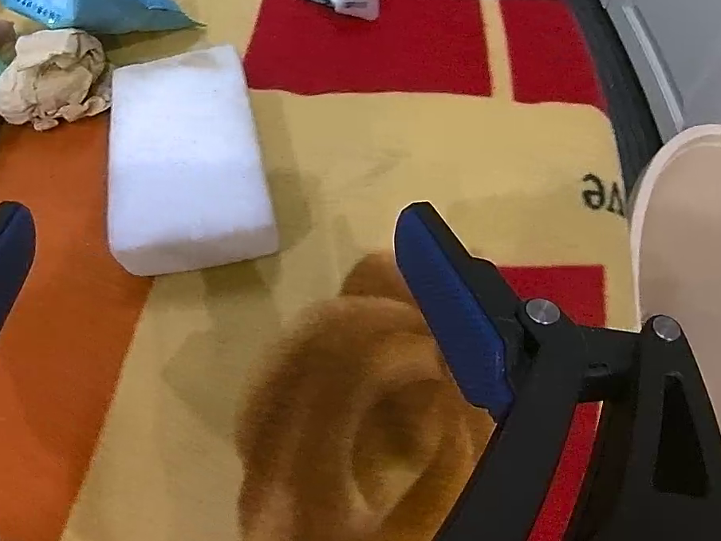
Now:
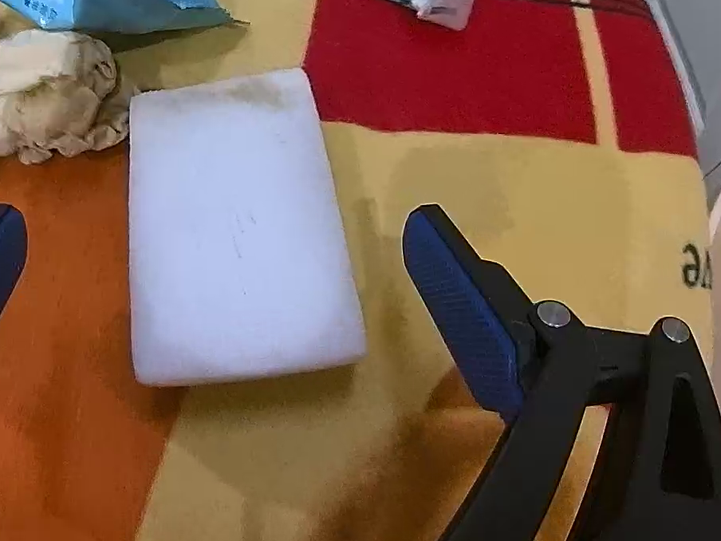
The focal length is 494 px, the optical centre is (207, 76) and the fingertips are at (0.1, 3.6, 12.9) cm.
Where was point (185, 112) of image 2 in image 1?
[149, 76]
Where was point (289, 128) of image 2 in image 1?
[223, 83]
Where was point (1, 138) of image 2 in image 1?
[20, 109]
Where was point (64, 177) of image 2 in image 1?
[66, 139]
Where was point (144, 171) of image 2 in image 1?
[120, 119]
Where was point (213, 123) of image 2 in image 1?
[168, 82]
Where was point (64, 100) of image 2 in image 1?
[67, 76]
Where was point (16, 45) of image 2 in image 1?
[32, 37]
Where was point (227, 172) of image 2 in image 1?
[177, 113]
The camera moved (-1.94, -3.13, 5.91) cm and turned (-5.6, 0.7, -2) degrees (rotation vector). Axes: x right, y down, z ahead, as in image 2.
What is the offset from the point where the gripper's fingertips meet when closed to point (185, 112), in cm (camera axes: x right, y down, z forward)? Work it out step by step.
Match in image 1: (149, 76)
Lens distortion: small
Without the rotation = (149, 76) rotated by (5.6, -0.7, 2) degrees = (143, 25)
Shift in y = 25 - 112 = -87 px
Pixels from centre = 25 - 76 = -51 px
Depth = (focal length * move down - pixels from centre * move ahead) / shift = (494 * (-3.13) - (-51) * 5.91) / (-87) = (-1546.22 - (-301.41)) / (-87) = -1244.81 / (-87) = 14.3 cm
Right of the camera = (x - centre x) * depth / focal length = (185 - 207) * 14.3 / 494 = -0.6 cm
Down from the camera = (y - centre y) * depth / focal length = (112 - 76) * 14.3 / 494 = 1.0 cm
Offset = (right, down, depth) - fingertips = (-0.6, 1.0, 14.3) - (0.1, 3.6, 12.9) = (-0.7, -2.6, 1.4) cm
Between the fingers? no
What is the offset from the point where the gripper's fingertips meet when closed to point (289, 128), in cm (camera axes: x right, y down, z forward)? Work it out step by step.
Match in image 1: (223, 83)
Lens distortion: small
Without the rotation = (223, 83) rotated by (5.6, -0.7, 2) degrees = (218, 35)
Shift in y = 35 - 128 = -93 px
Pixels from centre = 35 - 76 = -41 px
Depth = (focal length * move down - pixels from centre * move ahead) / shift = (494 * (-3.13) - (-41) * 5.91) / (-93) = (-1546.22 - (-242.31)) / (-93) = -1303.91 / (-93) = 14.0 cm
Right of the camera = (x - centre x) * depth / focal length = (289 - 207) * 14.0 / 494 = 2.3 cm
Down from the camera = (y - centre y) * depth / focal length = (128 - 76) * 14.0 / 494 = 1.5 cm
Offset = (right, down, depth) - fingertips = (2.3, 1.5, 14.0) - (0.1, 3.6, 12.9) = (2.2, -2.1, 1.1) cm
Between the fingers? no
